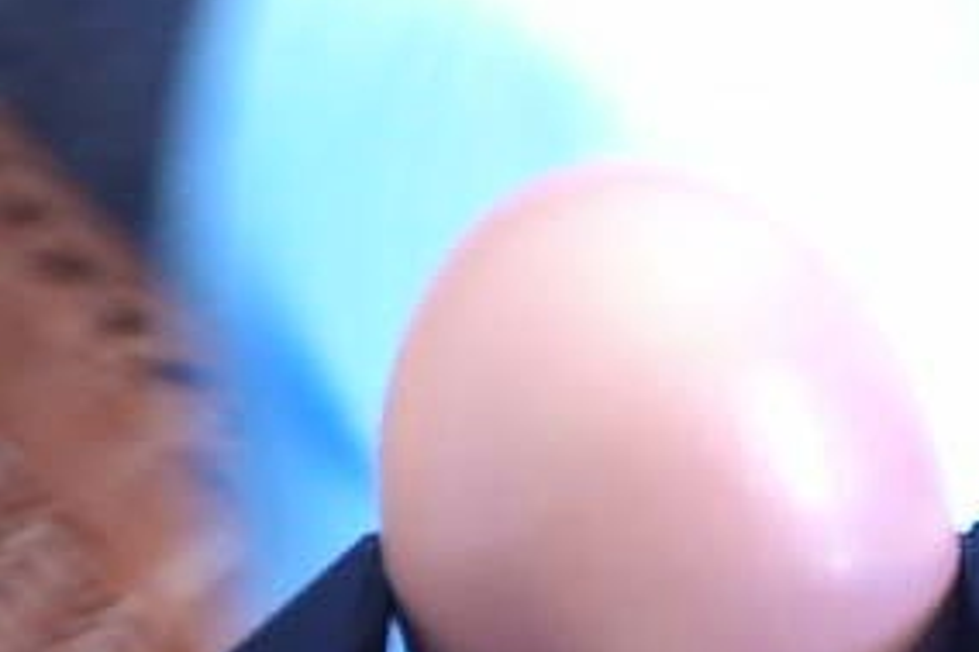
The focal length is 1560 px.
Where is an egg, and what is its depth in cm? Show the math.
Position in the image: (670, 539)
Edges: (407, 622), (927, 449)
Size in pixels = √((927 - 407)² + (622 - 449)²) = 548 px
Real size ≈ 3.8 cm
Distance = focal length × real size / size in pixels = 1560 × 3.8 / 548 = 10.8 cm
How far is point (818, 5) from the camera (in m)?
0.22
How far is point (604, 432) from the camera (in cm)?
10.3
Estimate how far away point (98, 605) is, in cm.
27.5
